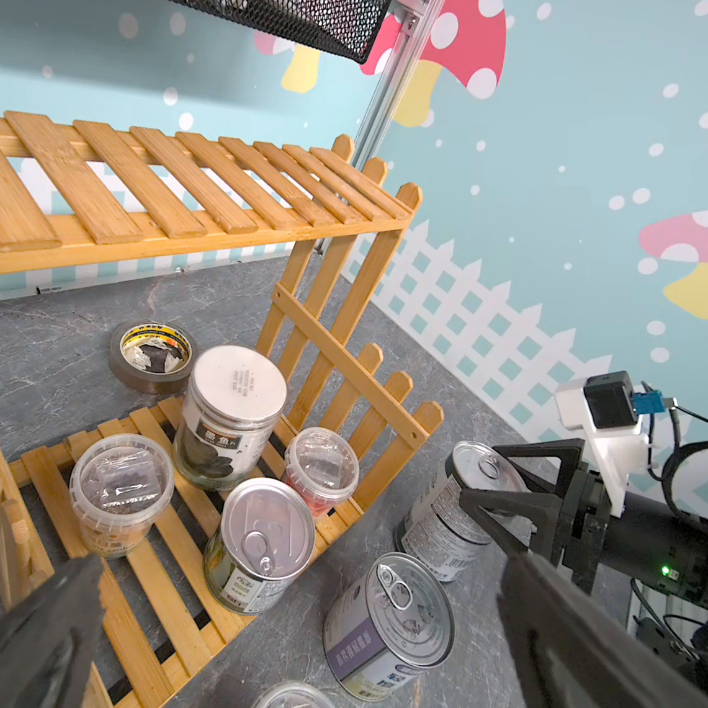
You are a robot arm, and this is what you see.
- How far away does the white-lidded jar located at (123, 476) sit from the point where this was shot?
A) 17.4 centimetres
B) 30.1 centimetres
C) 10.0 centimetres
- B) 30.1 centimetres
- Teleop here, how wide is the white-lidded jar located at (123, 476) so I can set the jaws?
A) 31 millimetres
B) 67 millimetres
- B) 67 millimetres
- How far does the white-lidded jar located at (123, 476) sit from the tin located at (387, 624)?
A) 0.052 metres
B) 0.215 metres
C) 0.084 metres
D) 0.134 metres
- B) 0.215 metres
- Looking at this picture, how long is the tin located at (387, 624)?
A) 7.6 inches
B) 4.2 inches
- B) 4.2 inches
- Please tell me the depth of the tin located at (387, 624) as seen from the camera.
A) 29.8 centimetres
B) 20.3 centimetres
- A) 29.8 centimetres
